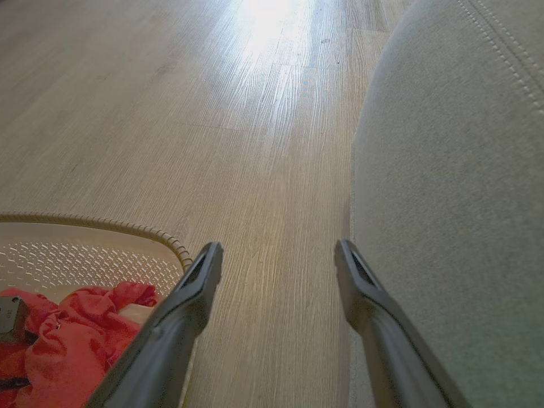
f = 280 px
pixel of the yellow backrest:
No yellow backrest in this image
basket pixel:
(84, 255)
farther from camera (the spot at (4, 263) vs the spot at (518, 219)):
The spot at (4, 263)
